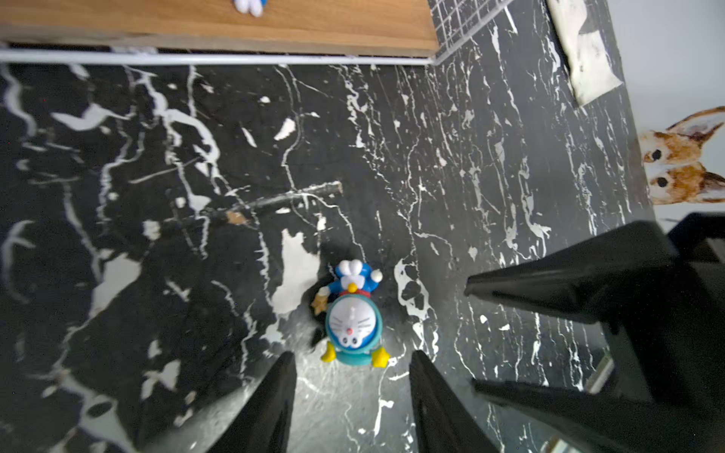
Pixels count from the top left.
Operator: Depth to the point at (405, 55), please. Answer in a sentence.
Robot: The distance from the camera to the point at (405, 55) is 183 millimetres.
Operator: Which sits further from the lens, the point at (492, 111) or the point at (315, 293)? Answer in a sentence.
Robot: Out of the point at (315, 293) and the point at (492, 111), the one further from the camera is the point at (492, 111).
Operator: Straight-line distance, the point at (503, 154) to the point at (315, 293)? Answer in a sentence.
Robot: distance from the point at (503, 154) to the point at (315, 293) is roughly 216 millimetres
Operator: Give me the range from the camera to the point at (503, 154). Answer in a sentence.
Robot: The image puts the point at (503, 154) at a depth of 242 millimetres.
